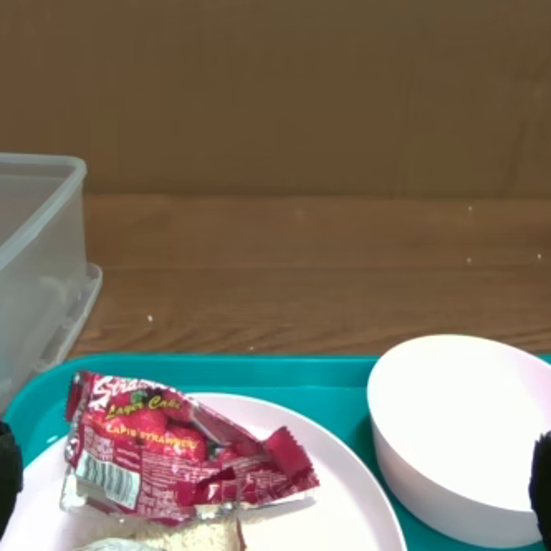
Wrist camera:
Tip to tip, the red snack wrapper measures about 4.6 inches.
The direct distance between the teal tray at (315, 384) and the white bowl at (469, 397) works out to 3.7 inches.
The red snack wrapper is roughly 2.2 inches across.
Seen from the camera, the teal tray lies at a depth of 13.6 inches.
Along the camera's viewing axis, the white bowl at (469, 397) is 12.6 inches out.
